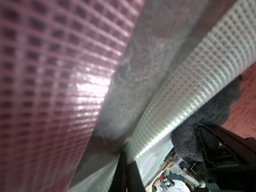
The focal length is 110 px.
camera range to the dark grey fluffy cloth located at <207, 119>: 17.1 centimeters
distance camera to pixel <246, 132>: 53.6 centimeters
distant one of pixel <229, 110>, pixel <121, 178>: pixel <229, 110>
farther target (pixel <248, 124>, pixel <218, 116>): pixel <248, 124>
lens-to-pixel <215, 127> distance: 17.4 centimeters
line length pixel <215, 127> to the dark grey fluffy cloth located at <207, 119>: 2.0 centimeters
